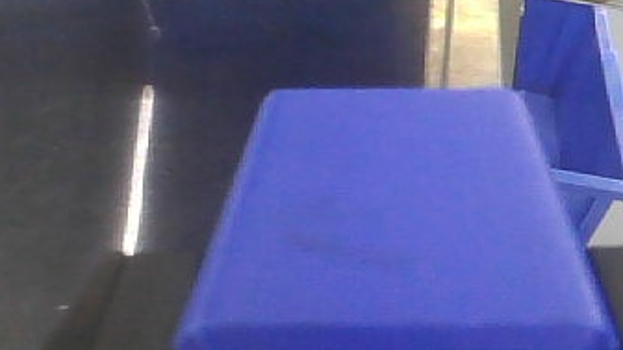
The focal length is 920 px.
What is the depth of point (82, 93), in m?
0.496
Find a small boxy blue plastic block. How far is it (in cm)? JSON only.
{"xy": [397, 341], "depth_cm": 9.1}
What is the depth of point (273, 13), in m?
0.568
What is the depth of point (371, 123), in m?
0.120
